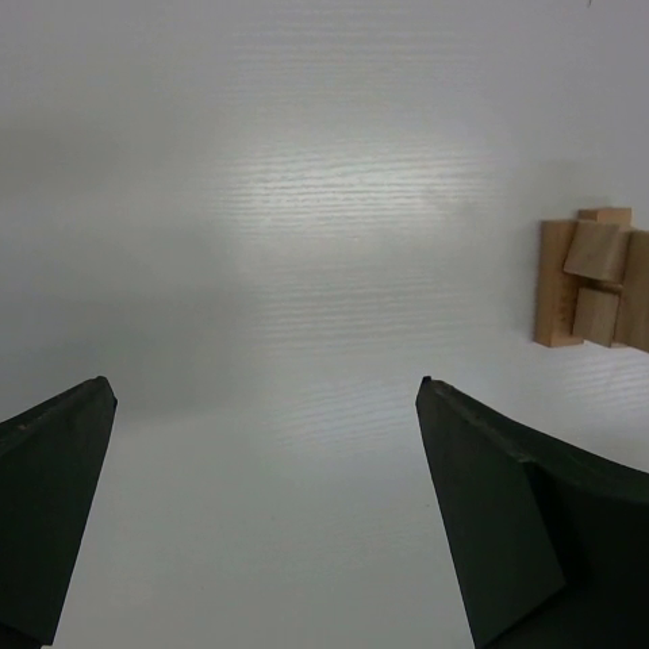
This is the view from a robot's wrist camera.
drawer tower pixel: can't see any drawer tower
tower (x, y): 619,277
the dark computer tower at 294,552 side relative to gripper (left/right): not visible
